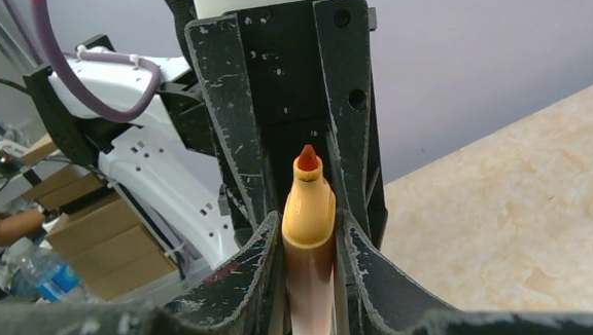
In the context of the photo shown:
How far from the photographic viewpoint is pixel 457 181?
0.675 m

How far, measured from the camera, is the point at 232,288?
0.279 ft

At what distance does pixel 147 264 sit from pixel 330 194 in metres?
0.845

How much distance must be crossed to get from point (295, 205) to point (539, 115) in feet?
2.343

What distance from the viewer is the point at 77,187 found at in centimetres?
82.0

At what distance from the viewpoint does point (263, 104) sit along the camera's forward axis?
7.74 inches

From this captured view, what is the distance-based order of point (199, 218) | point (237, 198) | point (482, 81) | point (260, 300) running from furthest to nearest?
1. point (482, 81)
2. point (199, 218)
3. point (237, 198)
4. point (260, 300)

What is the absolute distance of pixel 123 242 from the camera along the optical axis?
2.841 feet

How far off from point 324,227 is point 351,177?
0.162 feet

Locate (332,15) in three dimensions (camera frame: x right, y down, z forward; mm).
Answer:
(14, -61, 176)

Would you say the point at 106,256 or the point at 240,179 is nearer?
the point at 240,179

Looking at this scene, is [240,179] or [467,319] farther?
[240,179]

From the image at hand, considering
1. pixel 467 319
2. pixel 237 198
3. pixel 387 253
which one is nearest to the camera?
pixel 467 319

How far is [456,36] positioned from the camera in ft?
2.343

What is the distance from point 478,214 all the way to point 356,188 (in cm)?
48.9

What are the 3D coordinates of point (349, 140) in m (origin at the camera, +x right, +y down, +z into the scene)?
(0.020, -0.010, 0.169)

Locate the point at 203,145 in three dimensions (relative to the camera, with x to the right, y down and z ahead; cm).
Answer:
(-6.9, -1.7, 33.9)

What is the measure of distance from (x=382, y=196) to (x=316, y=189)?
0.347ft

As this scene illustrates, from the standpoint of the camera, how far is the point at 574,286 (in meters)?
0.432

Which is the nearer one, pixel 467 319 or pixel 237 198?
pixel 467 319

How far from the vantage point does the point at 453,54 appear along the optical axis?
2.386 ft

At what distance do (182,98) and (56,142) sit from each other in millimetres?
245

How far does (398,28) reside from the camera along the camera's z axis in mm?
711
